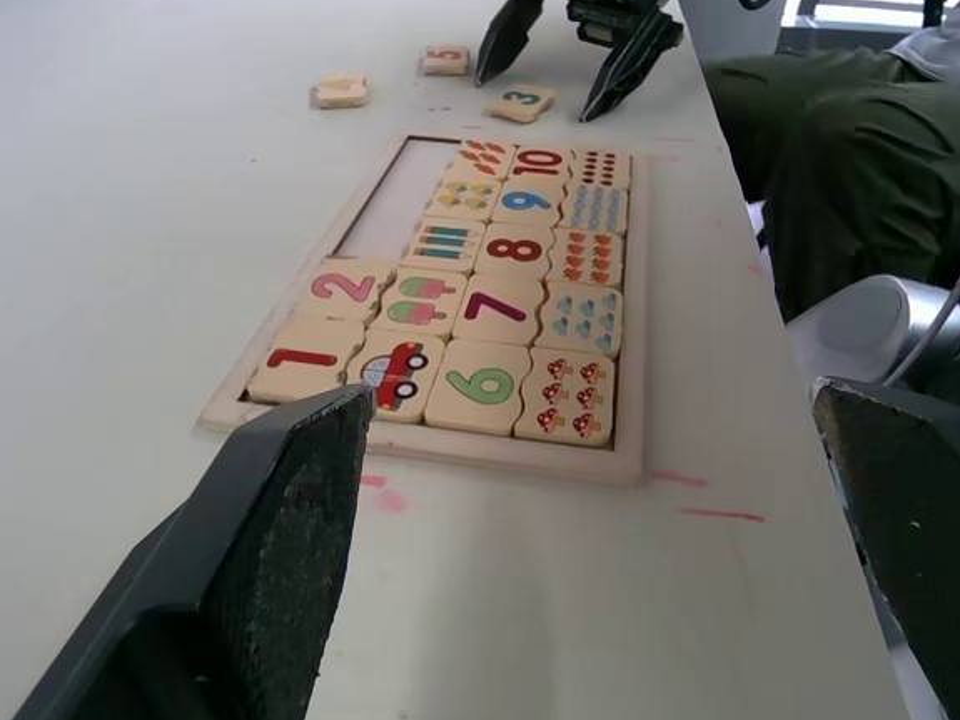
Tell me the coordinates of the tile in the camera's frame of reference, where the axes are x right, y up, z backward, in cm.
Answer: (-1.8, -1.4, -20.8)
